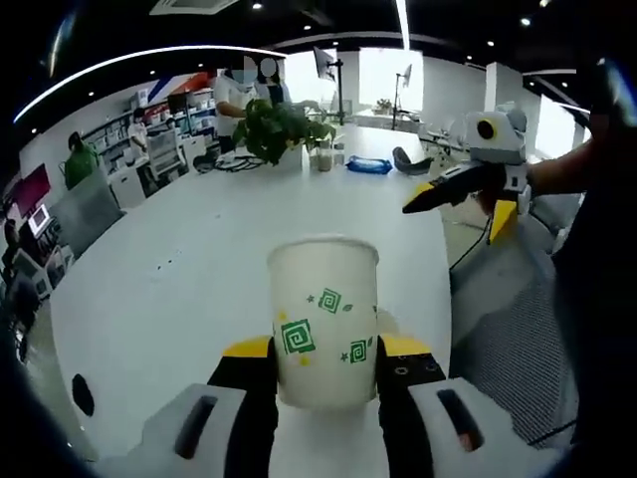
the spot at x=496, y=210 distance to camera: 16.1 cm.
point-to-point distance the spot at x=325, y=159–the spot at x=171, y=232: 61.1 cm.
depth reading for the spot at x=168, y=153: 211.1 cm.
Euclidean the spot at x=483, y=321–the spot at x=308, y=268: 35.1 cm.
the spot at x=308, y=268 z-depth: 9.4 cm.
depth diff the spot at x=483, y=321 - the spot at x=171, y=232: -24.4 cm.
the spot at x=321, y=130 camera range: 69.9 cm.
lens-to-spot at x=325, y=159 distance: 78.6 cm.
